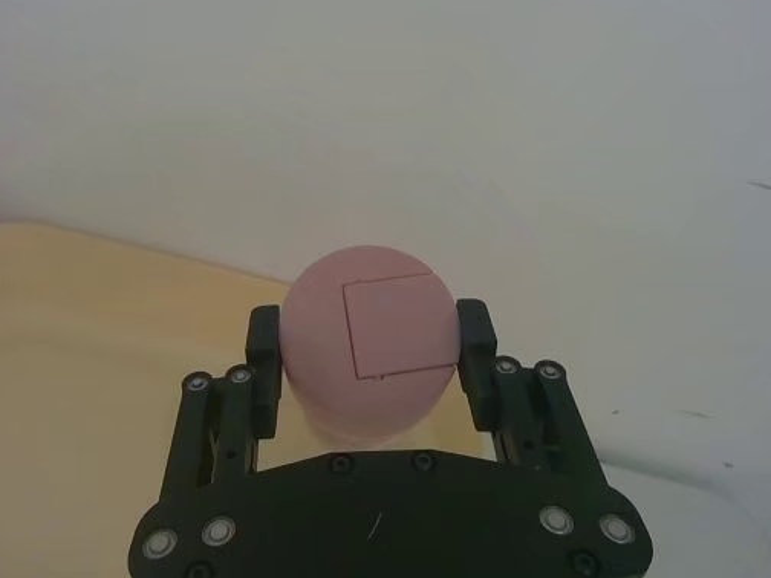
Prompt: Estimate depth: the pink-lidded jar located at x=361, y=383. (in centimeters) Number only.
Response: 16

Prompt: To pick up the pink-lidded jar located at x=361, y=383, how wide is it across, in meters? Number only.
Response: 0.05

